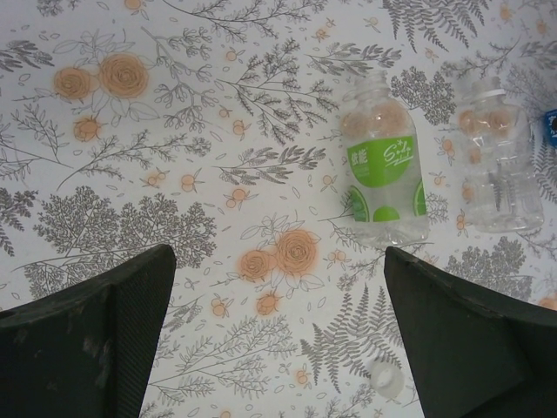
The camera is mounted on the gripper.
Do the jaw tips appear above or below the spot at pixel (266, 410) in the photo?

above

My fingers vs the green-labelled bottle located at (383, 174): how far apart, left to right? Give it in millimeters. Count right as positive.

+90

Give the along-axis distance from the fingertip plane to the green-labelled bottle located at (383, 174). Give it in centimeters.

13.2

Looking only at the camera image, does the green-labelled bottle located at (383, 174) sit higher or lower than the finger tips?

higher

